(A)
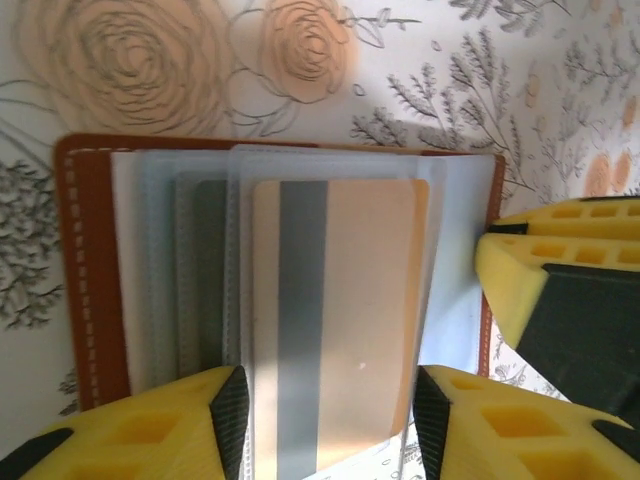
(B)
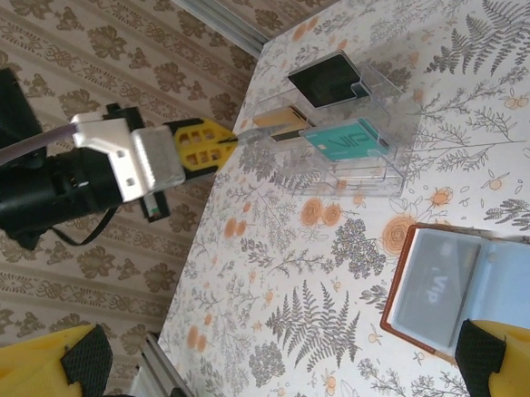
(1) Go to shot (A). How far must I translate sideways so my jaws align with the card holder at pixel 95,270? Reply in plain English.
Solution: Centering the tool tip on the card holder at pixel 95,270 calls for a sideways translation of 1.9in to the left.
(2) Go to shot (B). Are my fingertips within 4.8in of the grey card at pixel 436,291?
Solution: no
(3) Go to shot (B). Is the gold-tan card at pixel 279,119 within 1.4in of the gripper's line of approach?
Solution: yes
